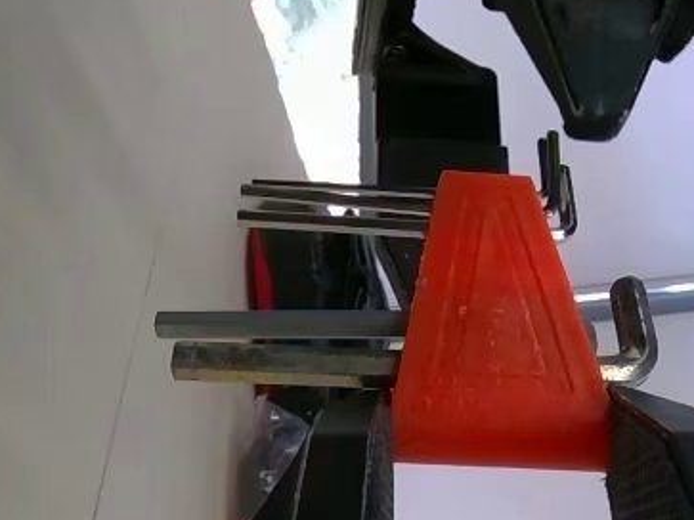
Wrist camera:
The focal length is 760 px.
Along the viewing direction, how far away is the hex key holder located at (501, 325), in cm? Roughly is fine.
about 10 cm
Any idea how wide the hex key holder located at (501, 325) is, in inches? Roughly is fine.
about 1 in
